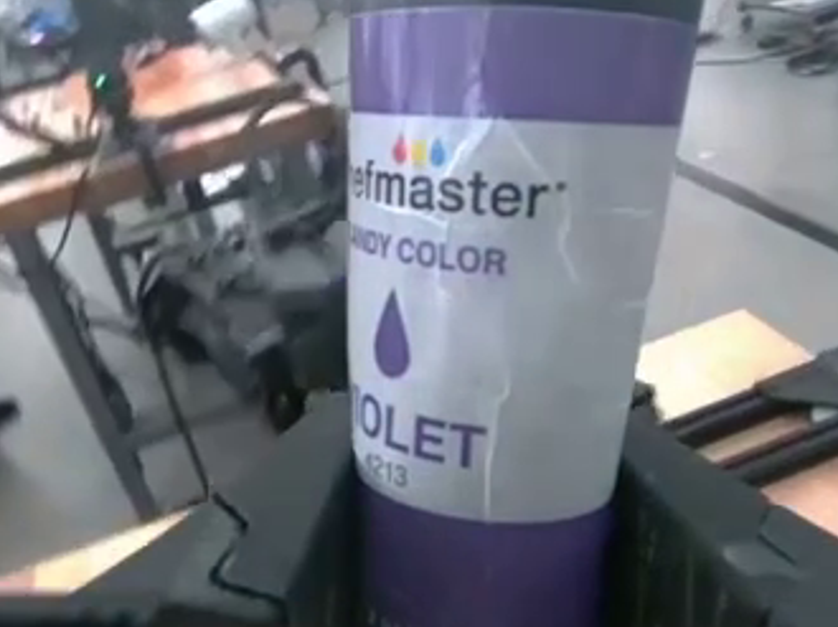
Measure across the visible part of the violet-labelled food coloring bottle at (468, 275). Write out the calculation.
Actual size ≈ 3.0 cm
Endpoints: (346, 274), (653, 277)
Size in the image = √((653 − 346)² + (277 − 274)²) = 307 px
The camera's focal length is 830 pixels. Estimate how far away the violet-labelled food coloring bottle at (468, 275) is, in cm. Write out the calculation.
Distance from the camera = focal length × actual size ÷ size in the image = 830 × 3.0 ÷ 307 = 8.1 cm
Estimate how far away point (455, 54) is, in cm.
7.0
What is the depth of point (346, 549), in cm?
8.9
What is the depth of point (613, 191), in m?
0.073
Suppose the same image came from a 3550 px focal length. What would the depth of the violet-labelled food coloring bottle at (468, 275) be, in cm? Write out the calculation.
Distance from the camera = focal length × actual size ÷ size in the image = 3550 × 3.0 ÷ 307 = 34.7 cm
